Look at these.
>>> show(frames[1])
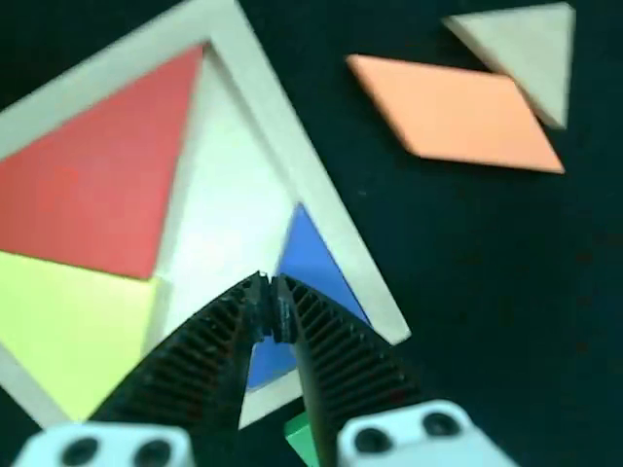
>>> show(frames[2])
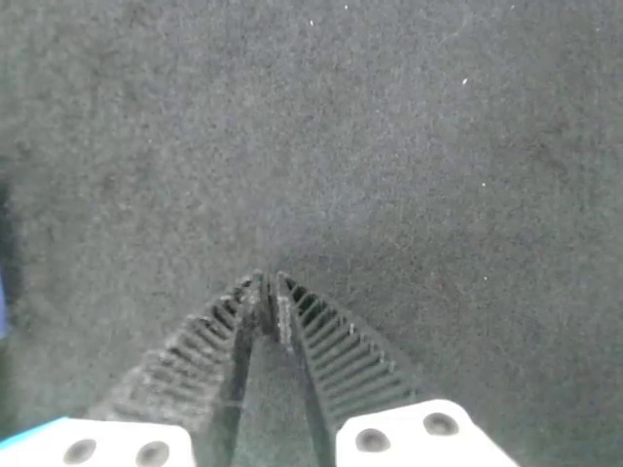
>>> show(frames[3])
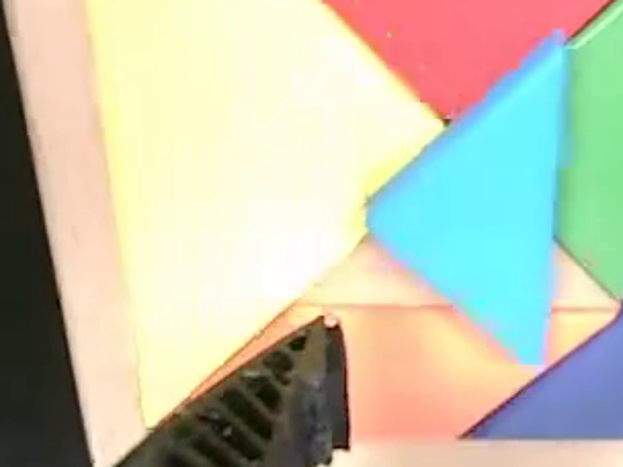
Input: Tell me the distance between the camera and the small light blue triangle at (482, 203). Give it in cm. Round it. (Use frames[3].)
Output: 12
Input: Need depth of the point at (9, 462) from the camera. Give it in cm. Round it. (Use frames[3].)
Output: 17
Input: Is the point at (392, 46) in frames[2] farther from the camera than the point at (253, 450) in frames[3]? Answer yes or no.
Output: yes
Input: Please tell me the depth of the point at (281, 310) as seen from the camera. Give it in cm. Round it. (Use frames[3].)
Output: 14
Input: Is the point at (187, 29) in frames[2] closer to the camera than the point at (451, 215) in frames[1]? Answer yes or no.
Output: yes
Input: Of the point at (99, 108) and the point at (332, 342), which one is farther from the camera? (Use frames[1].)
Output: point at (99, 108)
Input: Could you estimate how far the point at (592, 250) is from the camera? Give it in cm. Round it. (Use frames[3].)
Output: 13
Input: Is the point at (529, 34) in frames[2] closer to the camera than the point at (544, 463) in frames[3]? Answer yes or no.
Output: yes
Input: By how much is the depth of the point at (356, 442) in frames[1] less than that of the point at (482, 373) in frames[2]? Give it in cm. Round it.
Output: 6
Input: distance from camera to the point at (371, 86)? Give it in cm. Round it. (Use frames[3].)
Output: 13
